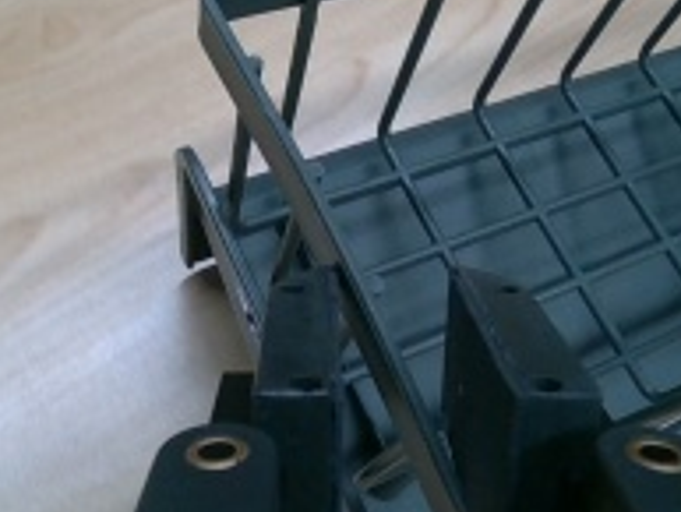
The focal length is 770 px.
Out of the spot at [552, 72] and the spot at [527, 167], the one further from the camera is the spot at [552, 72].
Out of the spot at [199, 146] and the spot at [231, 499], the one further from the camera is the spot at [199, 146].
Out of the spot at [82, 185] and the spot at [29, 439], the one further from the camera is the spot at [82, 185].
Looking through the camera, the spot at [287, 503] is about 7.6 centimeters away.
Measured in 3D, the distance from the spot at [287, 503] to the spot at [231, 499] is 1.3 centimeters.
